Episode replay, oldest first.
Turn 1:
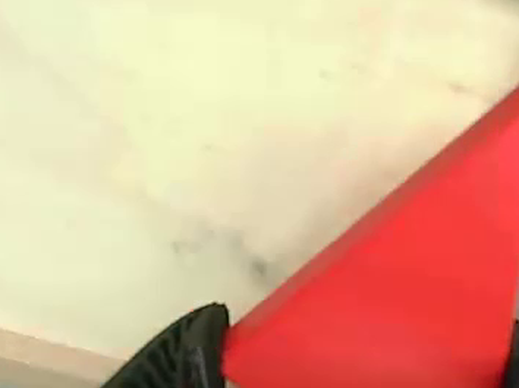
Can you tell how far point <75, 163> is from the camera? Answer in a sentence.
It's about 0.130 m away.

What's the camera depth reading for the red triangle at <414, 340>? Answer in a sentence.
That's 0.106 m.

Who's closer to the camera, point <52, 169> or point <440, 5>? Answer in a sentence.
That would be point <440, 5>.

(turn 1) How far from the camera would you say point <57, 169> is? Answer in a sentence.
It's about 0.131 m away.

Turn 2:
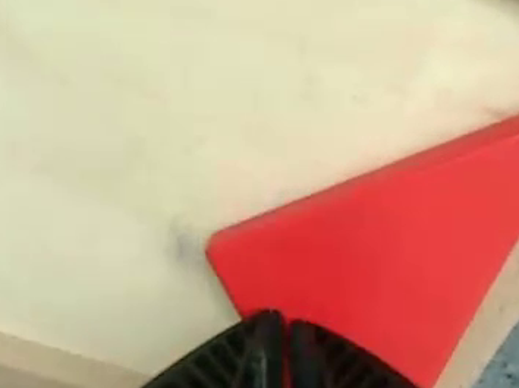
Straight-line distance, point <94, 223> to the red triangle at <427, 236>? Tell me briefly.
About 0.059 m.

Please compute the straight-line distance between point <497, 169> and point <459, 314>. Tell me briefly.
Best guess: 0.029 m.

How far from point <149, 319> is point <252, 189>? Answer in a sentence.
I get 0.037 m.

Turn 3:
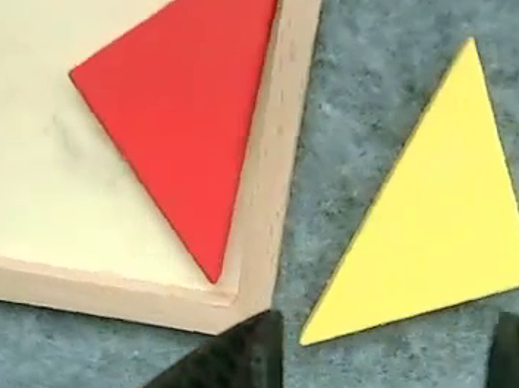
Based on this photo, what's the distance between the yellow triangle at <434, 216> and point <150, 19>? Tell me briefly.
Roughly 0.091 m in a straight line.

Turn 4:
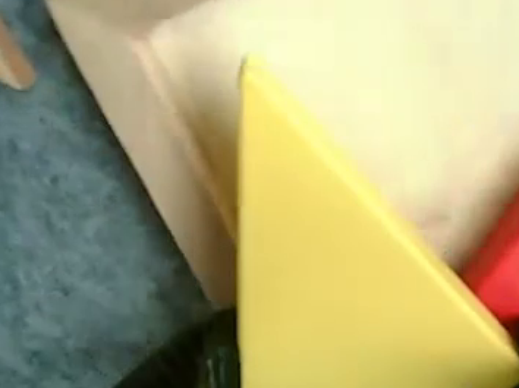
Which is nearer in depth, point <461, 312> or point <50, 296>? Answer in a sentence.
I'd say point <461, 312>.

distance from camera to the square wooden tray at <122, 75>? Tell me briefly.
Maybe 0.106 m.

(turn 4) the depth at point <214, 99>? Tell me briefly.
0.112 m or so.

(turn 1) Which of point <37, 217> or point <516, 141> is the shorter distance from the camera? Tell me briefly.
Looks like point <516, 141>.

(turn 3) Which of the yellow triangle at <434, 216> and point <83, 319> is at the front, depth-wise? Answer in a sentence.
Pretty sure it's the yellow triangle at <434, 216>.

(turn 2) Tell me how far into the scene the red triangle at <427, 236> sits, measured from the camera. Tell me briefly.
Roughly 0.106 m from the viewpoint.

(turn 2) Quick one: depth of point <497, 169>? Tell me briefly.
0.099 m or so.

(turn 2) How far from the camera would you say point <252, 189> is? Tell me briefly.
Roughly 0.116 m from the viewpoint.

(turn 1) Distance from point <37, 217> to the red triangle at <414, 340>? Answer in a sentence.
I get 0.078 m.

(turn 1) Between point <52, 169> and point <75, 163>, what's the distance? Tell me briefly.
Roughly 0.005 m in a straight line.

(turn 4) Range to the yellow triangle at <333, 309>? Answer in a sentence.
I'd estimate 0.105 m.

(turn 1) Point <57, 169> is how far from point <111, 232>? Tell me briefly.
Approximately 0.016 m.

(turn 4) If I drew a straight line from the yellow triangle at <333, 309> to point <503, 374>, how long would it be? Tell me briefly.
Estimated: 0.031 m.

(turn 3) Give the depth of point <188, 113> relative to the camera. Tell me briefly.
Roughly 0.178 m from the viewpoint.

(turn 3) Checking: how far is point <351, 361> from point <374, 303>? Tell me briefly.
Around 0.025 m.

